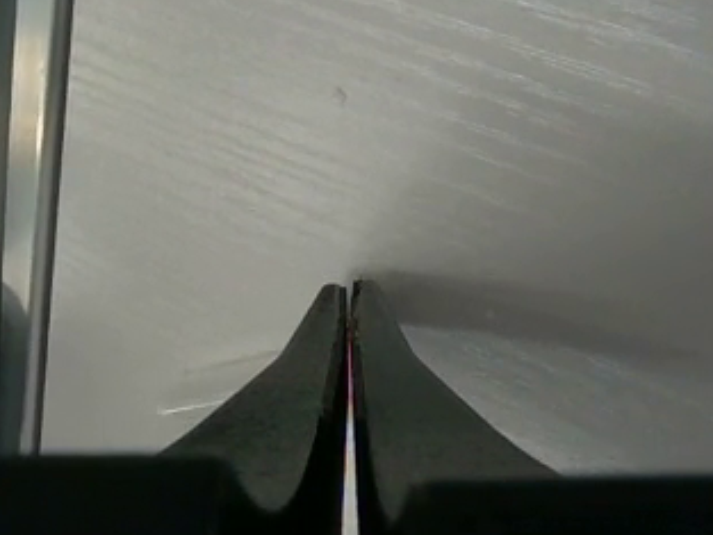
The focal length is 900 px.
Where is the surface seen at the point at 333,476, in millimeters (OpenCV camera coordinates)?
(-2, 22, 96)

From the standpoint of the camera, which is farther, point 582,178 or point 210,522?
point 582,178

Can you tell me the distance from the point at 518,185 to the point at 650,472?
0.166 ft

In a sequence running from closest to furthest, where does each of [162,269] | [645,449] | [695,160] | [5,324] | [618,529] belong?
[618,529], [695,160], [645,449], [162,269], [5,324]

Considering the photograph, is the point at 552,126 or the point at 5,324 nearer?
the point at 552,126

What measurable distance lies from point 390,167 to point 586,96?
1.32 inches

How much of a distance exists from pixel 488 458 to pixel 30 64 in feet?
0.412

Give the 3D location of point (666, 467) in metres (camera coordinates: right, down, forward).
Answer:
(0.049, 0.031, 0.143)

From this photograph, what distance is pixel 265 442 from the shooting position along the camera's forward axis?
8.4 cm

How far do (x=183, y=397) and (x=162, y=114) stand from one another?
0.058 metres

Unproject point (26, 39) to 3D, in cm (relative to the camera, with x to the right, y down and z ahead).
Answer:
(-6.2, -4.3, 16.5)

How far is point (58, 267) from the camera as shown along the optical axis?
7.25 inches

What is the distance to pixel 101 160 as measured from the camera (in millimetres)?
169

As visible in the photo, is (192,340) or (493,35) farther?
(192,340)

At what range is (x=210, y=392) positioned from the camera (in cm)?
17.8

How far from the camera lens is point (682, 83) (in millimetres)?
121

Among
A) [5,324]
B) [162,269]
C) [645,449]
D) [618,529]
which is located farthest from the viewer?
[5,324]

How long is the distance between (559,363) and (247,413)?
6.7cm

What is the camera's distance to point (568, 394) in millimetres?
146

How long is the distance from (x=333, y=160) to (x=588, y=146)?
0.042 m

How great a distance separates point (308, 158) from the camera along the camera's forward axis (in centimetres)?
15.0

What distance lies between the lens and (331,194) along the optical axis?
15.0 centimetres

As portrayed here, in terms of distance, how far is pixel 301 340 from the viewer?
4.62 inches
